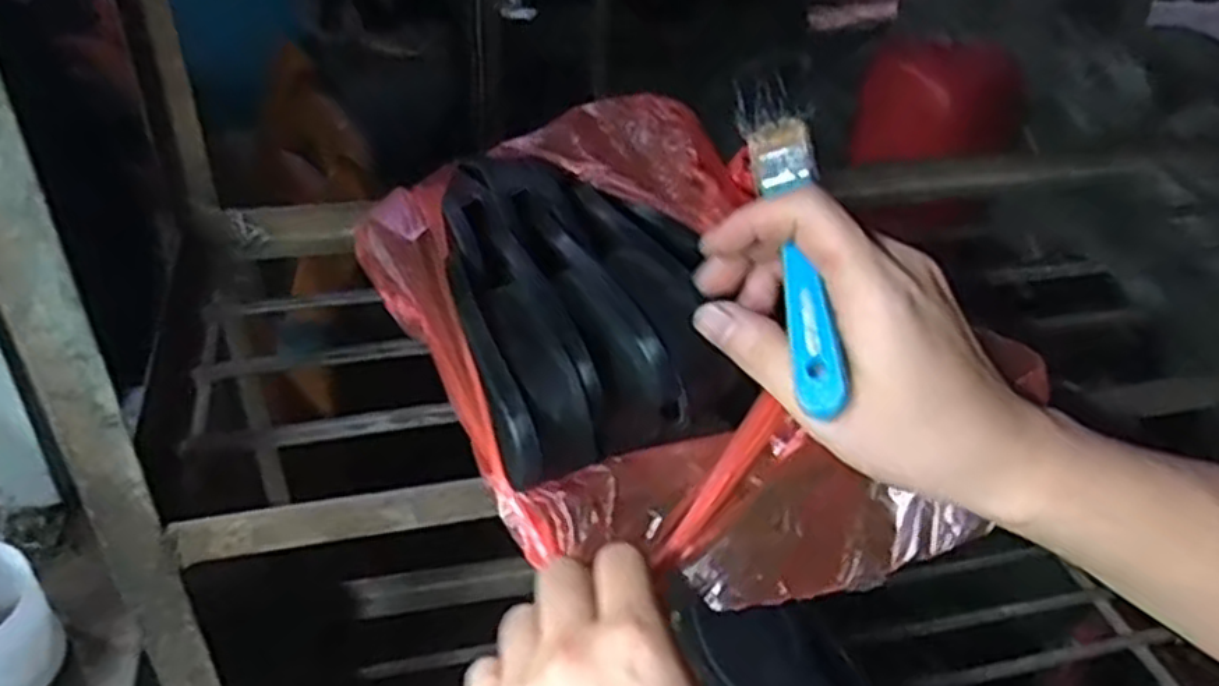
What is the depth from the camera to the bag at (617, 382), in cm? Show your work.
Edge pixels: (497, 146), (804, 600)
Physical size across the line of sight: about 28.9 cm
Apparent size = sqrt((804 - 497)^2 + (600 - 146)^2) = 548 px
Focal length: about 910 px
Depth = focal length * physical size / apparent size = 910 * 28.9 / 548 = 48.0 cm
